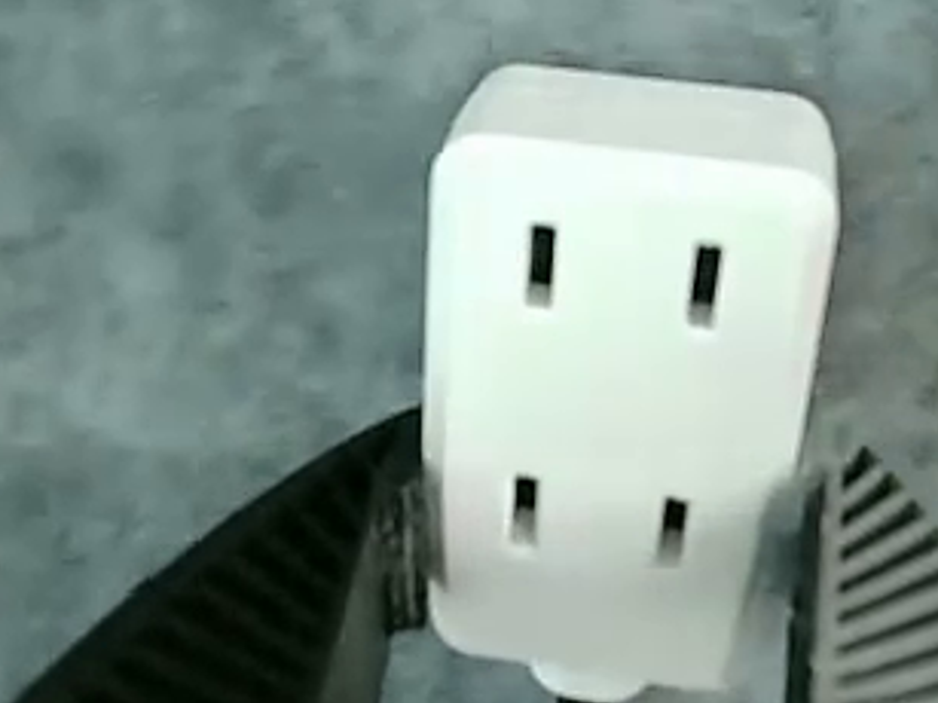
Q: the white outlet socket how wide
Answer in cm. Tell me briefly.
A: Roughly 3.0 centimeters.
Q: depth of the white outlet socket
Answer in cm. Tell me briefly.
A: The camera is 10.5 centimeters from the white outlet socket.
